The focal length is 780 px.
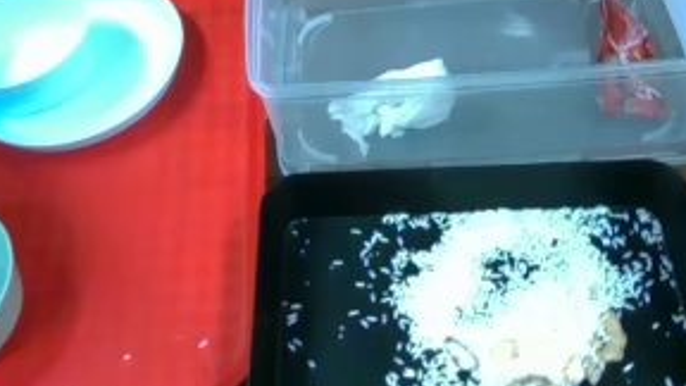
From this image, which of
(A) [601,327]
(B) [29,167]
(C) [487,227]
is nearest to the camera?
(A) [601,327]

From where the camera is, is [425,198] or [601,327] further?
[425,198]

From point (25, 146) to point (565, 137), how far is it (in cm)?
38.5

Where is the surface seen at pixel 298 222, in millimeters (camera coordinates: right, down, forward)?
(-29, 19, 517)

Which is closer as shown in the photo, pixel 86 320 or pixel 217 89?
pixel 86 320

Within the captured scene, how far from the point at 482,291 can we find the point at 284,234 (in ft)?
0.429

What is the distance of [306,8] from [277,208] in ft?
0.638

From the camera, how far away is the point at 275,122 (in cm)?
50.7

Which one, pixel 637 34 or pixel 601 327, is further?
pixel 637 34

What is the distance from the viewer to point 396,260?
500 millimetres

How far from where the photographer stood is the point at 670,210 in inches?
19.25

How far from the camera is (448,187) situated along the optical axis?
1.661 feet

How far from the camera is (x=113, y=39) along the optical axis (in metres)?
0.607

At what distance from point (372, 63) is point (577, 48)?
15.6 cm

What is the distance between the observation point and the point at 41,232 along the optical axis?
0.535 m

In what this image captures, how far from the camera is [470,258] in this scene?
0.495 meters

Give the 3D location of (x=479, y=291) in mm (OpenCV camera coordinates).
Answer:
(83, 59, 482)

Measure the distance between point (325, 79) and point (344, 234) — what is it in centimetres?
13.8

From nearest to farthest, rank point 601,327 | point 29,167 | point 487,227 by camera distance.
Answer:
point 601,327 → point 487,227 → point 29,167

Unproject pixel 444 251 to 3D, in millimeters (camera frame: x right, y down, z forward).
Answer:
(64, 36, 500)

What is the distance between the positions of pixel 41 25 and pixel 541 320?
0.431 metres

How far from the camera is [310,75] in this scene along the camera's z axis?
59.4 cm

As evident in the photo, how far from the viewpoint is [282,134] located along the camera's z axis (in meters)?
0.519
